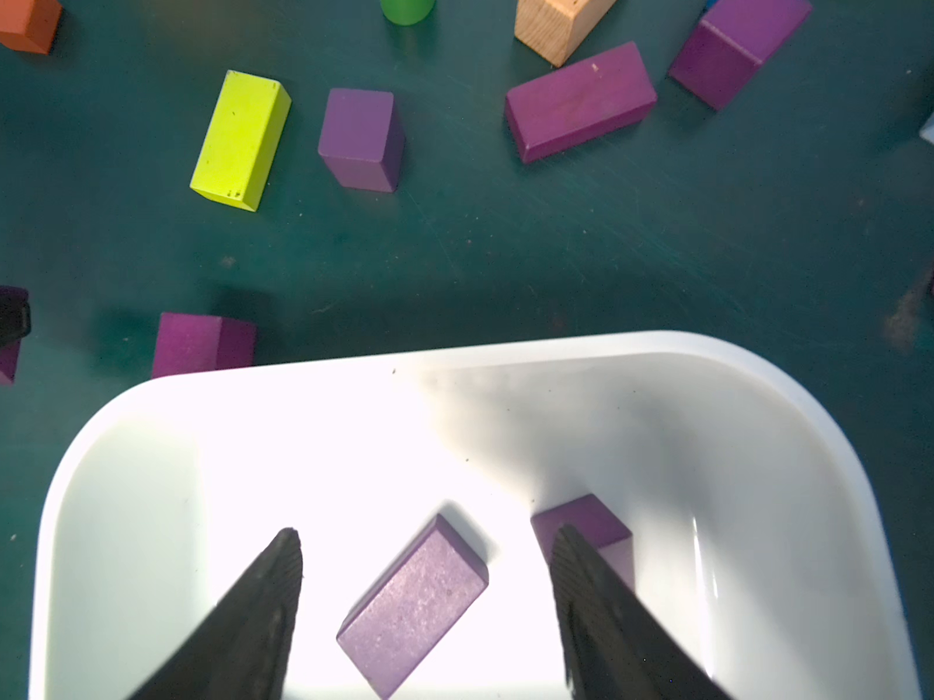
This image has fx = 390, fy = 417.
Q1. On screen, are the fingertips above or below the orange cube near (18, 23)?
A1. The fingertips appear below the orange cube near (18, 23) in the picture.

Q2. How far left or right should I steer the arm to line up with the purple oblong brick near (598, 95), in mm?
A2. Looks like 79 millimetres to the right.

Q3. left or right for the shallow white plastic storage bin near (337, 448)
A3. Left for the shallow white plastic storage bin near (337, 448).

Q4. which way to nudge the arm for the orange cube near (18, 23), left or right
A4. That's left.

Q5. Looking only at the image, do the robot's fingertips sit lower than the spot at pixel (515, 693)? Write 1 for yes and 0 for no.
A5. 0.

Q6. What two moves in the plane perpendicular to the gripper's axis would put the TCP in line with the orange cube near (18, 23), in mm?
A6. The alignment correction needed for the orange cube near (18, 23) in gripper coordinates is 232 millimetres to the left and 136 millimetres up.

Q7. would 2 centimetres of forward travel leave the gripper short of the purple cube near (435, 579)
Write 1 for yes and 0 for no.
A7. 1

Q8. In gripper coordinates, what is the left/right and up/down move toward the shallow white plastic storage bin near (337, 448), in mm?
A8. Aligning the claw with the shallow white plastic storage bin near (337, 448) in the end effector's frame takes 38 millimetres to the left and 39 millimetres down.

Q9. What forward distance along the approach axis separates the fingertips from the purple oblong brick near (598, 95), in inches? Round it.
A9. Roughly 5 inches.

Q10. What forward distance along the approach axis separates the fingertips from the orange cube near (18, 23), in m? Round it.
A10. Roughly 0.21 metres.

